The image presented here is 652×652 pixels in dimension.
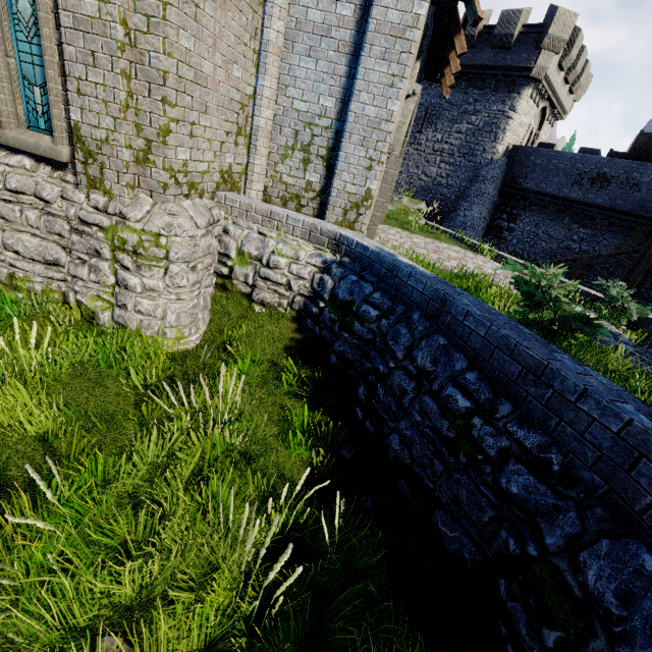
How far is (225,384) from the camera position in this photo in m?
5.12

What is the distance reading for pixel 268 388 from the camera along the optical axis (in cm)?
561

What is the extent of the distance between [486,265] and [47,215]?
35.3 ft

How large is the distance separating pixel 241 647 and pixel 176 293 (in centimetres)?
487

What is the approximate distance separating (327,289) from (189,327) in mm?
2695

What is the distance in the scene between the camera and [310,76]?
680cm

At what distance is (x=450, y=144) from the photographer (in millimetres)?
24656

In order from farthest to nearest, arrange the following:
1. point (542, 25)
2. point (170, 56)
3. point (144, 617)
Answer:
1. point (542, 25)
2. point (170, 56)
3. point (144, 617)

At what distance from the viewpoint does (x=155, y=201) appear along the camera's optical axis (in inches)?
215

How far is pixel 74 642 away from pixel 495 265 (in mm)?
11730

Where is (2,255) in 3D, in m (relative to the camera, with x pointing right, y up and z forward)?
(-5.97, 1.31, 6.02)

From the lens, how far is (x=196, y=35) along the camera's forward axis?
4883 mm

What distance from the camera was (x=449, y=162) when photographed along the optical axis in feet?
81.9

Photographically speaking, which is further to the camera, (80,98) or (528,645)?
(80,98)

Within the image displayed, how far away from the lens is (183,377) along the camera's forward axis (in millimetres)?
5500

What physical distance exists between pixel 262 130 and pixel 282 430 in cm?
636

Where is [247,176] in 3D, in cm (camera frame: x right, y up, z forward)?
(-185, 349, 763)

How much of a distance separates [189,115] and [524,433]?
641cm

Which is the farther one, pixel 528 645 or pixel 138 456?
pixel 138 456

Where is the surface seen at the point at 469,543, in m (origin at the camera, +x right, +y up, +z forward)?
(1.45, -2.20, 3.29)

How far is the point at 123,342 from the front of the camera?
5.66 metres

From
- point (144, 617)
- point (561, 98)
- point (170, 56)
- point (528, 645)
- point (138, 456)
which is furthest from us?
point (561, 98)

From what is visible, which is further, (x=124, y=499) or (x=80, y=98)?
(x=80, y=98)
